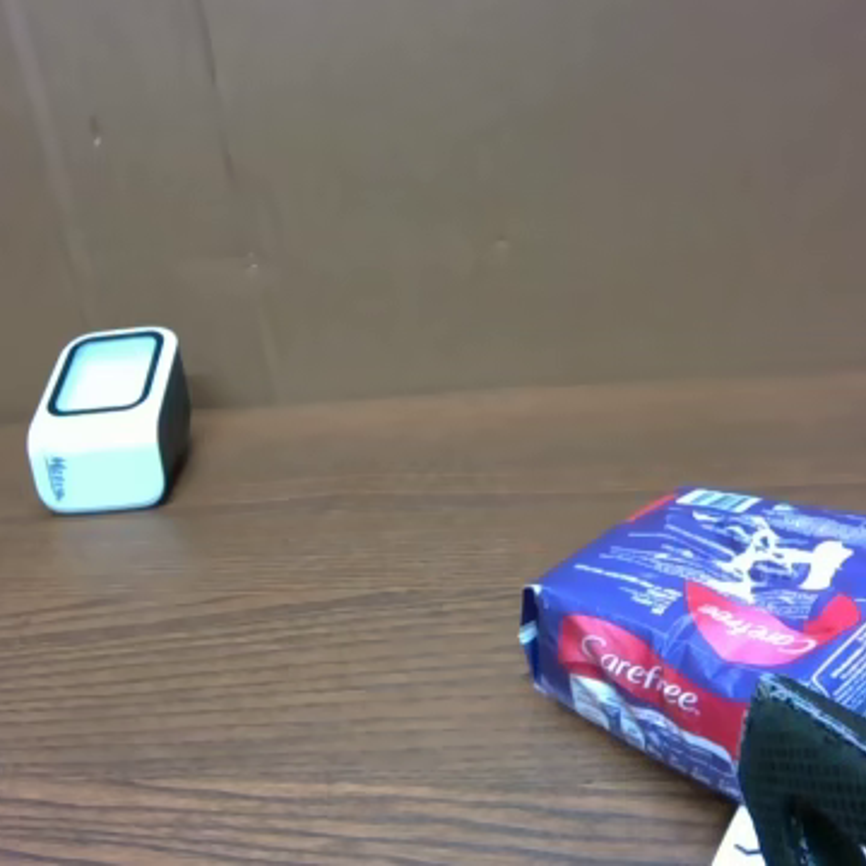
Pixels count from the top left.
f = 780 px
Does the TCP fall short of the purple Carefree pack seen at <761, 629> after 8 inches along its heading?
No
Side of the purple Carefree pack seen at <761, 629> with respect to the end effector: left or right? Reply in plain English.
Compared with the jaws, the purple Carefree pack seen at <761, 629> is off to the right.
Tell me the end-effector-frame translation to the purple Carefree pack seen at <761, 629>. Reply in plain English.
The fingertips will meet the purple Carefree pack seen at <761, 629> after a gripper-frame move of 5.2 inches to the right, 3.8 inches down and 5.4 inches forward.
